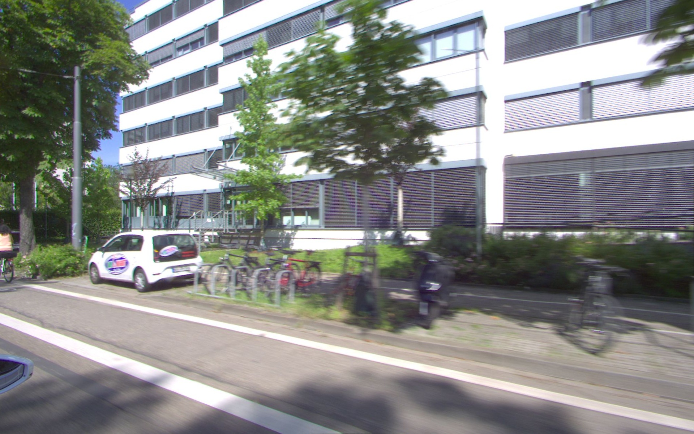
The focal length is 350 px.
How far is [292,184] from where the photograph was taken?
20.8 m

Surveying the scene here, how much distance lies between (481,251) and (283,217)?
13.6 metres

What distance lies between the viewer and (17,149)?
13071mm

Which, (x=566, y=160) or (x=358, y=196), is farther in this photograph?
(x=358, y=196)

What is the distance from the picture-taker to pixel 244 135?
7097 mm

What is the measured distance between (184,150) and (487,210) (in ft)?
77.7

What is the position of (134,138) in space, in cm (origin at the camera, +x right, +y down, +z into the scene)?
(-1976, -762, 3294)

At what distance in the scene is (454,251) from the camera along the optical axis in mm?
10719

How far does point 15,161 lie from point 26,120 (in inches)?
127

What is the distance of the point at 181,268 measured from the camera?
8.15 metres

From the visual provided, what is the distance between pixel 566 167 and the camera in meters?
14.9

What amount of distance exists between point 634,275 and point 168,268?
36.6 ft

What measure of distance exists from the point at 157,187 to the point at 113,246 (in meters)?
19.5

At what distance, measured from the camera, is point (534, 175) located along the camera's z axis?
1557cm

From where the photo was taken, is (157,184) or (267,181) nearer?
(267,181)

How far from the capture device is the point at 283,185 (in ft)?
70.2

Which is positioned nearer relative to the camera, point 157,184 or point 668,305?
point 668,305

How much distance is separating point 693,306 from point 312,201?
52.1ft

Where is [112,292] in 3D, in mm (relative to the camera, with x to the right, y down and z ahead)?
(-5880, 1645, 8891)

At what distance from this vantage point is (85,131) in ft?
51.9

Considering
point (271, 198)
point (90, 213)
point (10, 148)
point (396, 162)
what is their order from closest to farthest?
point (396, 162)
point (10, 148)
point (271, 198)
point (90, 213)

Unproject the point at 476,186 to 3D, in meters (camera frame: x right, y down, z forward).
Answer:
(6.10, -1.69, 16.70)

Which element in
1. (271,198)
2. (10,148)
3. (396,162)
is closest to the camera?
(396,162)
